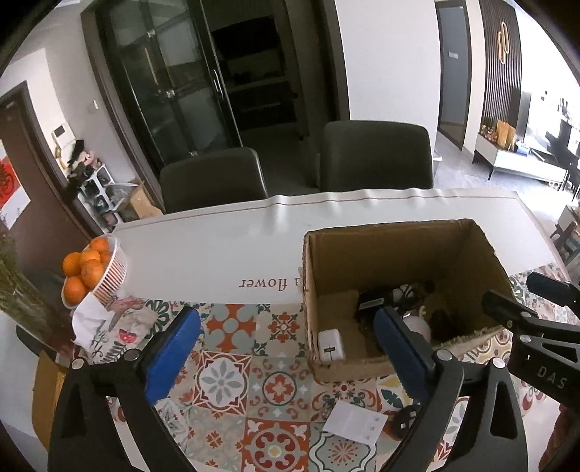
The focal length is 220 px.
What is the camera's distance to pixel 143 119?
3.869ft

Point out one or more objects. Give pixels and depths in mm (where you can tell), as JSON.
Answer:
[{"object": "open cardboard box", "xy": [486, 261]}, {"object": "white power adapter", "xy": [331, 344], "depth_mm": 258}, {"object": "white switch plate", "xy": [354, 422], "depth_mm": 212}, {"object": "patterned bag", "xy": [109, 327], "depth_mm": 306}]

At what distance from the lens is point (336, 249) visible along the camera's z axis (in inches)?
10.64

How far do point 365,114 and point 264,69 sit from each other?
2139 millimetres

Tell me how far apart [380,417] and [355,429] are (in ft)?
0.120

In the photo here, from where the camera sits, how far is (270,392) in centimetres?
27.5

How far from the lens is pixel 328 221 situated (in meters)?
0.484

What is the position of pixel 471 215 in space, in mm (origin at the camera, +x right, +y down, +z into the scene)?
(464, -78, 417)

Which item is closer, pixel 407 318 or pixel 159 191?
pixel 407 318

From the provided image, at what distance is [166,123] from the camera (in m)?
1.259

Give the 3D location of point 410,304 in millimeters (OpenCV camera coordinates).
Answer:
(175, 81, 275)

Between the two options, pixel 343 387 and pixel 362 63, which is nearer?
pixel 343 387

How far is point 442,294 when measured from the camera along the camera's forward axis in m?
0.305

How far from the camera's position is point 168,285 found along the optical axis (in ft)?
1.446

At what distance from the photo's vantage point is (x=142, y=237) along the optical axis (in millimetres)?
584

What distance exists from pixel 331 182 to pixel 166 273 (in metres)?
0.555

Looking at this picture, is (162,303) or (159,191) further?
(159,191)

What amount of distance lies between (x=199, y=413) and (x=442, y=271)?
1.483 feet
